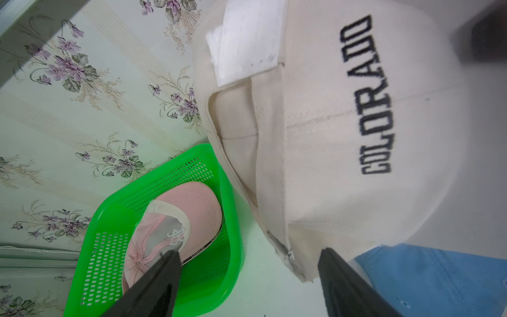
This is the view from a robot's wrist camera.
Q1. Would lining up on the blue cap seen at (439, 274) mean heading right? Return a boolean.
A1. True

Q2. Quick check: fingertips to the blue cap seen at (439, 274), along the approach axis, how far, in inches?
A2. 1.6 in.

